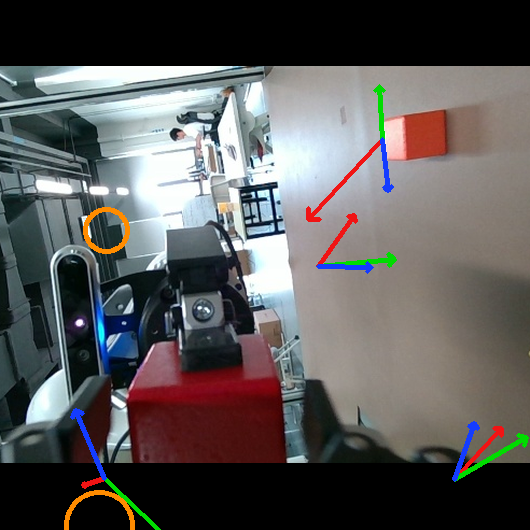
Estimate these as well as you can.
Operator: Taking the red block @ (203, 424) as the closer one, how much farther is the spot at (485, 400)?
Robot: about 0.359 m
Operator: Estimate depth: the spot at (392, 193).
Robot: about 0.621 m
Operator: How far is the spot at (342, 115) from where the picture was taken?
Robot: about 0.762 m
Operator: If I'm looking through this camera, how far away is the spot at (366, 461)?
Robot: about 0.107 m
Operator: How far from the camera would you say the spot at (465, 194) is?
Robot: about 0.457 m
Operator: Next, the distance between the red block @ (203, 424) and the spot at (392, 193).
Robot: about 0.554 m
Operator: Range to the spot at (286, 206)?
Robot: about 1.340 m
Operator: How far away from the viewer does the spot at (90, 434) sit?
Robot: about 0.132 m
